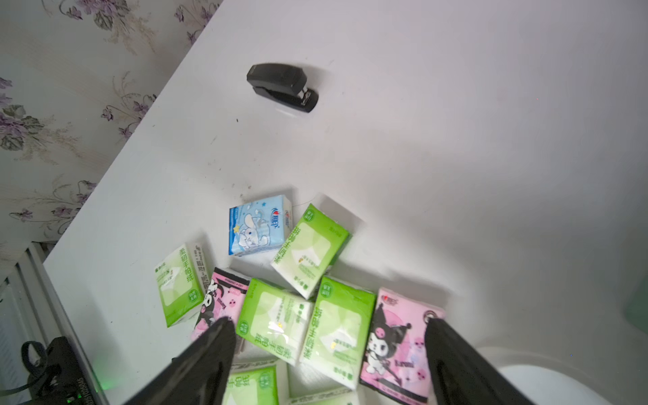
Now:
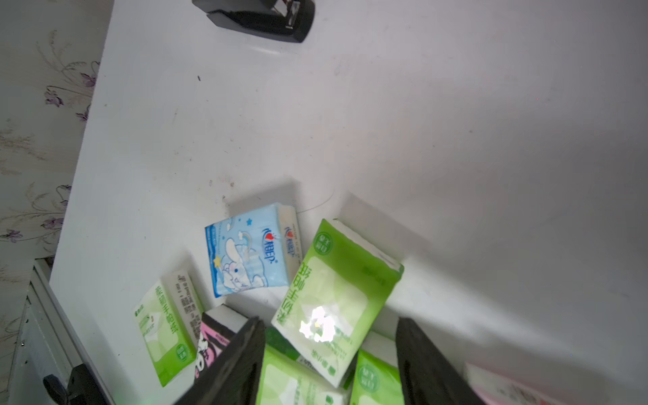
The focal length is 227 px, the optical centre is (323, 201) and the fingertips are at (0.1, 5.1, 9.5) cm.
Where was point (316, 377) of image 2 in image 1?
[294, 295]
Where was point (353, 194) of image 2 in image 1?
[328, 197]
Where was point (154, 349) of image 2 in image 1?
[167, 296]
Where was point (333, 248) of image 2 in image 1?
[314, 217]
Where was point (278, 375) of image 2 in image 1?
[269, 298]
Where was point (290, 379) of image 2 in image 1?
[277, 298]
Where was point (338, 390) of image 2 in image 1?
[307, 300]
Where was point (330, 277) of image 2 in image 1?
[311, 233]
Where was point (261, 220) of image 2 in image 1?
[272, 203]
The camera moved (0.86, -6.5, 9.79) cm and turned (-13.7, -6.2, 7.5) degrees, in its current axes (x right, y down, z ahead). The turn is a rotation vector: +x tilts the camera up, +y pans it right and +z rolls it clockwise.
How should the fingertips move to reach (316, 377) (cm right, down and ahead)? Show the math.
Match in image 1: (294, 295)
Lens distortion: small
Without the rotation = (294, 295) rotated by (13.7, 6.2, -7.5) degrees = (328, 237)
Shift in y = 237 - 377 = -140 px
Pixels from centre = 237 - 201 = 36 px
Depth = (focal length * move down - pixels from centre * move ahead) / shift = (227 * (-6.5) - 36 * 9.79) / (-140) = (-1475.5 - 352.44) / (-140) = -1827.94 / (-140) = 13.1 cm
Right of the camera: about -0.4 cm
Down from the camera: about 9.5 cm
Offset = (right, down, depth) - fingertips = (-0.4, 9.5, 13.1) - (0.1, 5.1, 9.5) = (-0.5, 4.4, 3.6) cm
If I closed now, would that point be between the fingertips? no
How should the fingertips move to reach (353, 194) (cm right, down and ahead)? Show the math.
Match in image 1: (328, 197)
Lens distortion: small
Without the rotation = (328, 197) rotated by (13.7, 6.2, -7.5) degrees = (349, 139)
Shift in y = 139 - 194 = -55 px
Pixels from centre = 139 - 201 = -62 px
Depth = (focal length * move down - pixels from centre * move ahead) / shift = (227 * (-6.5) - (-62) * 9.79) / (-55) = (-1475.5 - (-606.98)) / (-55) = -868.52 / (-55) = 15.8 cm
Right of the camera = (x - centre x) * depth / focal length = (353 - 323) * 15.8 / 227 = 2.1 cm
Down from the camera = (y - centre y) * depth / focal length = (194 - 201) * 15.8 / 227 = -0.5 cm
Offset = (right, down, depth) - fingertips = (2.1, -0.5, 15.8) - (0.1, 5.1, 9.5) = (2.0, -5.6, 6.3) cm
If I closed now, would that point be between the fingertips? no
